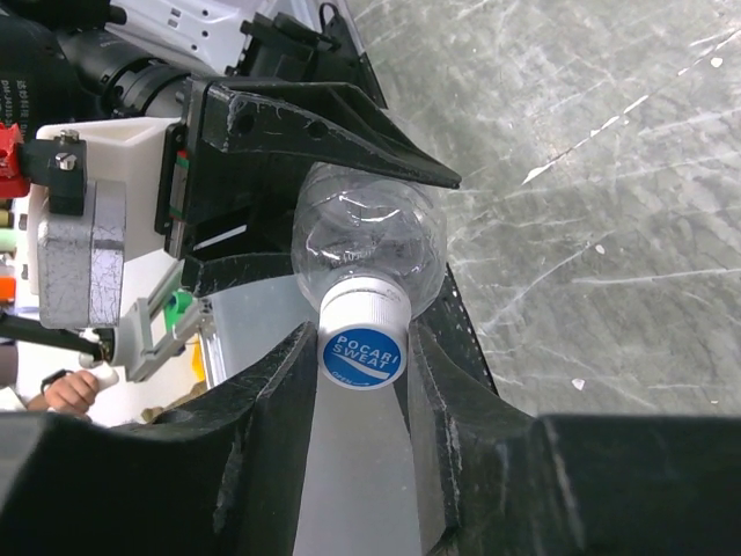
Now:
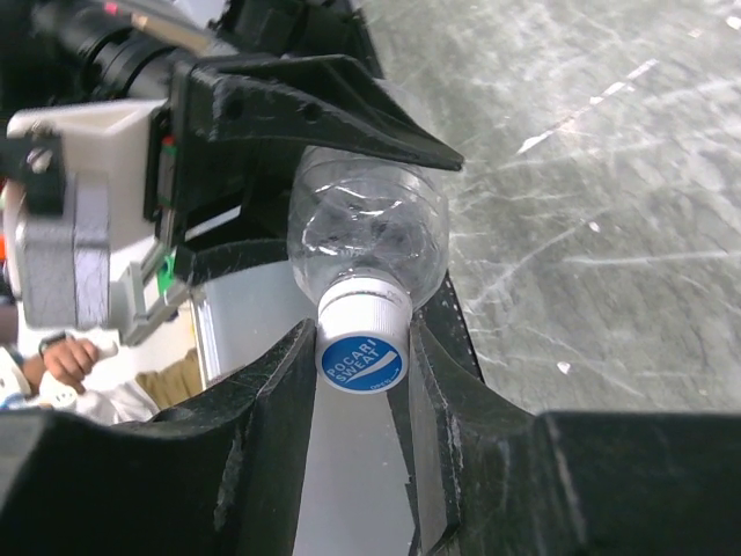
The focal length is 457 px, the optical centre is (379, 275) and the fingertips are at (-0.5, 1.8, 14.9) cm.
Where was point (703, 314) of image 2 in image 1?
[709, 327]
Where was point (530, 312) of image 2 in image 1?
[543, 331]
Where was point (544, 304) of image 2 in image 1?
[556, 323]
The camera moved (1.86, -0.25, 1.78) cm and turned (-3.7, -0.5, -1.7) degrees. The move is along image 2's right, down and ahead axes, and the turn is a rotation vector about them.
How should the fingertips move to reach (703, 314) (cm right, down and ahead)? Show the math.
Match in image 1: (709, 327)
Lens distortion: small
Corrected for the turn = (709, 327) rotated by (3.7, 0.5, 1.7) degrees = (712, 307)
Parallax in x = 712 - 703 = 9 px, too small to triangulate
Depth ≈ 27.8 cm
Right of the camera ≈ 20.0 cm
Down from the camera ≈ 2.4 cm
Offset = (right, down, depth) - fingertips = (20.0, 2.4, 27.8) - (-0.5, 1.8, 14.9) = (20.5, 0.6, 12.9) cm
If I closed now, would that point be between the fingertips? no
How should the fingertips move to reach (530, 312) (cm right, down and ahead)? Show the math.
Match in image 1: (543, 331)
Lens distortion: small
Corrected for the turn = (543, 331) rotated by (3.7, 0.5, 1.7) degrees = (545, 306)
Parallax in x = 545 - 530 = 15 px
Pixels from centre = 545 - 379 = 166 px
Depth = (focal length * move right - pixels from centre * move ahead) / parallax = (457 * 1.86 - 166 * 1.78) / 15 = (850.02 - 295.48) / 15 = 554.54 / 15 = 37.0 cm
Right of the camera ≈ 12.4 cm
Down from the camera ≈ 3.0 cm
Offset = (right, down, depth) - fingertips = (12.4, 3.0, 37.0) - (-0.5, 1.8, 14.9) = (12.9, 1.2, 22.1) cm
If I closed now, would that point be between the fingertips? no
